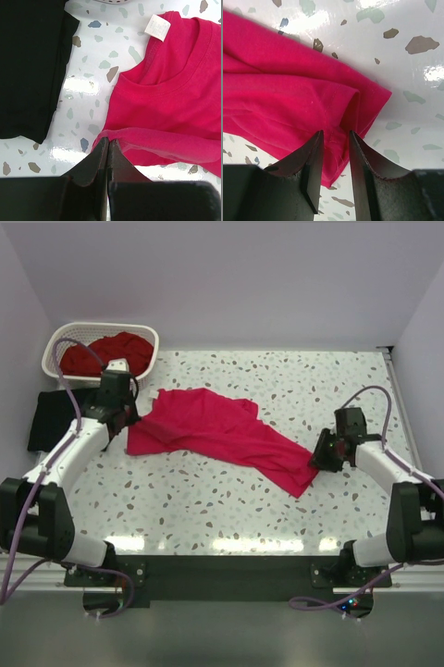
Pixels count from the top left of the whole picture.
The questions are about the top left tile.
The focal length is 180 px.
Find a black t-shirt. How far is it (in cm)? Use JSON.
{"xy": [11, 69], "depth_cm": 24.7}
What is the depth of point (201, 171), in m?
0.284
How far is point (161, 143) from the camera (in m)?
0.248
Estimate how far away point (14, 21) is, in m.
0.243
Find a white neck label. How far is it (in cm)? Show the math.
Pixel: (158, 27)
Edges: (148, 22), (167, 32)
Span in pixels = sqrt((167 - 148)**2 + (32 - 22)**2) = 21 px
True span ~ 2.9 cm
Distance = focal length * true span / span in pixels = 180 * 2.9 / 21 = 24.9 cm
